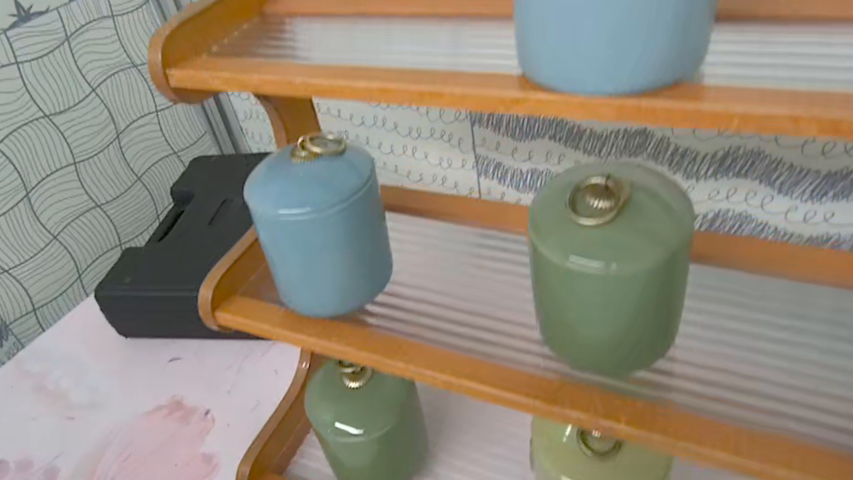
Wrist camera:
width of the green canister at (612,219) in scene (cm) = 7.0
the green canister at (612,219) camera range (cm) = 26.7
